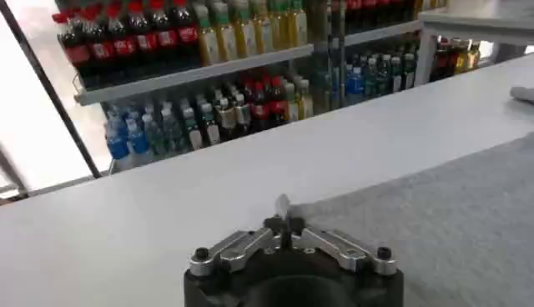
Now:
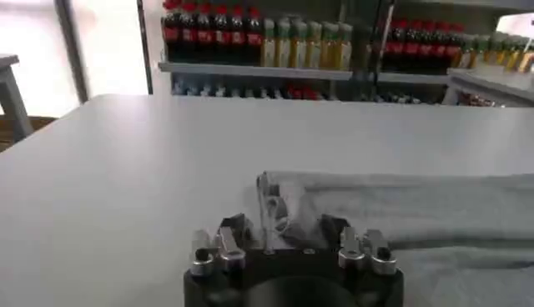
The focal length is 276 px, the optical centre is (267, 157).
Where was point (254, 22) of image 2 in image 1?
[182, 13]
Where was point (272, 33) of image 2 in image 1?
[208, 21]
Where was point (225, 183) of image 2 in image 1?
out of view
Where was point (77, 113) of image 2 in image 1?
out of view
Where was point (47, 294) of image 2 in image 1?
out of view
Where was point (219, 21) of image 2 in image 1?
[136, 22]
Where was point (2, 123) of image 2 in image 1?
out of view
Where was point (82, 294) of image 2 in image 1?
out of view
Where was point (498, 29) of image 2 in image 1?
out of view
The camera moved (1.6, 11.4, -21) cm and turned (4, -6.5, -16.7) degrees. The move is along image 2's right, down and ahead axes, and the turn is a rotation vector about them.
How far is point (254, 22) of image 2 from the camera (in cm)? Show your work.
Match in image 1: (182, 13)
Lens distortion: small
With the camera's turn undone = (182, 13) rotated by (-4, 6.5, 16.7) degrees = (257, 26)
Parallax in y = 26 - 22 = 4 px, too small to triangulate
Estimated depth ~ 119.2 cm
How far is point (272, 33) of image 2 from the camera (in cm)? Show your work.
Match in image 1: (208, 21)
Lens distortion: small
With the camera's turn undone = (208, 21) rotated by (-4, 6.5, 16.7) degrees = (278, 39)
Parallax in x = 278 - 272 = 6 px, too small to triangulate
Estimated depth ~ 122.3 cm
